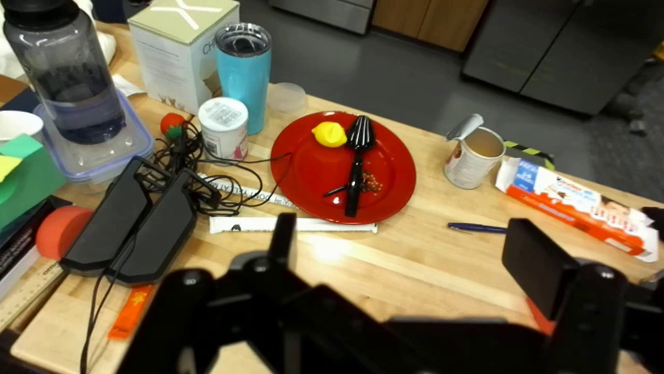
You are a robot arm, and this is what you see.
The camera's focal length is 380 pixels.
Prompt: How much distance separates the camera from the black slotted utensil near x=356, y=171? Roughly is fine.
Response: 27 in

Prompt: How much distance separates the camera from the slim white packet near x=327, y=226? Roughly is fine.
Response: 25 in

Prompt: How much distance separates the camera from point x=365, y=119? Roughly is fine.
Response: 29 in

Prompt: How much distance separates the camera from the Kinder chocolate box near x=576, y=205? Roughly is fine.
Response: 27 in

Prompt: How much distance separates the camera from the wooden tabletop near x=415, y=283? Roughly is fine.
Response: 23 in

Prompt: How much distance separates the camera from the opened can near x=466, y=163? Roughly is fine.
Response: 27 in

